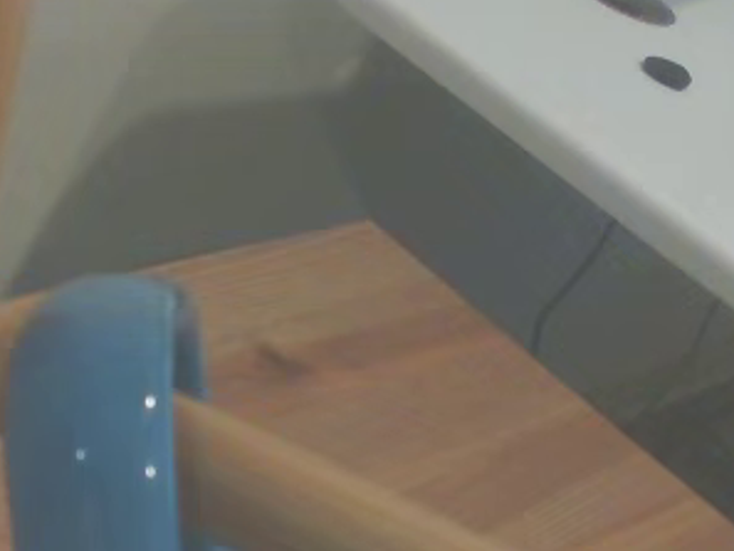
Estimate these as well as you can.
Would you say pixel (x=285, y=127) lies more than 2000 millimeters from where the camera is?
no
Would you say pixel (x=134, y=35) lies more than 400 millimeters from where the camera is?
yes
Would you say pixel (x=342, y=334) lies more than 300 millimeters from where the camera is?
yes
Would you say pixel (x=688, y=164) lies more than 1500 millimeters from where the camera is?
no
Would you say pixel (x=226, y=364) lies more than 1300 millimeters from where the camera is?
no
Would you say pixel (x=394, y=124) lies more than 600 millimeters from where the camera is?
yes
